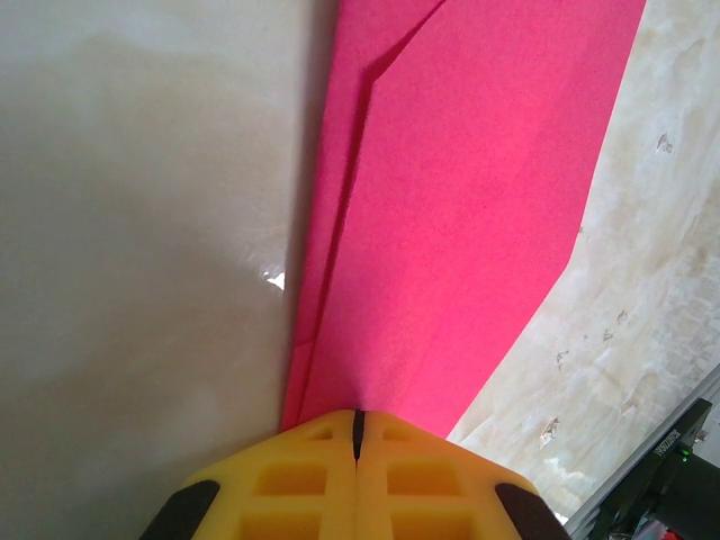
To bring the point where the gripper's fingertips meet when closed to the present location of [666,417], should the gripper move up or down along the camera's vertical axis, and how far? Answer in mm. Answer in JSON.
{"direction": "down", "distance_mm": 76}

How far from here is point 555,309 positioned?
0.14 m

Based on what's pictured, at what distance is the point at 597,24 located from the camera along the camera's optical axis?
0.10 m

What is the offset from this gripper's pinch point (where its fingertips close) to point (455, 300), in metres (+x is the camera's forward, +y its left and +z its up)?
(0.008, -0.023, 0.028)

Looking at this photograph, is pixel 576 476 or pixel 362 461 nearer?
pixel 362 461

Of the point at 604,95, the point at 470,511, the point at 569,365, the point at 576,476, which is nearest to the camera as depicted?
the point at 470,511

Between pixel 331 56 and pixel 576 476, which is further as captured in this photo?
pixel 576 476

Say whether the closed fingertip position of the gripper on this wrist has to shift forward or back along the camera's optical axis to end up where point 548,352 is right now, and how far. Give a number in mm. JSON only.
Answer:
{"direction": "forward", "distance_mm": 53}

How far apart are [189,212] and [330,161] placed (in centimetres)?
2.2

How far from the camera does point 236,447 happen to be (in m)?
0.08

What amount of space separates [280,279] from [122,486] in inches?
1.54

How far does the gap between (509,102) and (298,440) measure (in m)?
0.07

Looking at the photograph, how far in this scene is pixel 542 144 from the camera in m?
0.10

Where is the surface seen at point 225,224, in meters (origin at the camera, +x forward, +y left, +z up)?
(0.061, 0.017, 0.007)

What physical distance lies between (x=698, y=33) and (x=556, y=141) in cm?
7.2

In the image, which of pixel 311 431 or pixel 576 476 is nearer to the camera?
pixel 311 431

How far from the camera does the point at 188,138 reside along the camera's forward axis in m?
0.05

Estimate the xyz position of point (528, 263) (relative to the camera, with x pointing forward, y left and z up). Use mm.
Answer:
(117, -47, 3)

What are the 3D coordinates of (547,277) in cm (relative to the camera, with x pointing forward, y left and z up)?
(12.6, -5.6, -0.1)

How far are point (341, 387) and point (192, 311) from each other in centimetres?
3.6

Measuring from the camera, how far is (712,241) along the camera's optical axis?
228mm

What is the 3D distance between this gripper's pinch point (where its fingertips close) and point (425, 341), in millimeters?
25

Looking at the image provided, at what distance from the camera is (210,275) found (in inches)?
2.46

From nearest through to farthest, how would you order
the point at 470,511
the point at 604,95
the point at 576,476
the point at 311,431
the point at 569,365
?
the point at 470,511 → the point at 311,431 → the point at 604,95 → the point at 569,365 → the point at 576,476

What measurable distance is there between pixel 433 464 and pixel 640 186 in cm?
12.5

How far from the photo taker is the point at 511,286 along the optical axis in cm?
11.6

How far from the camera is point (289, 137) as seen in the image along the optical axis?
62 mm
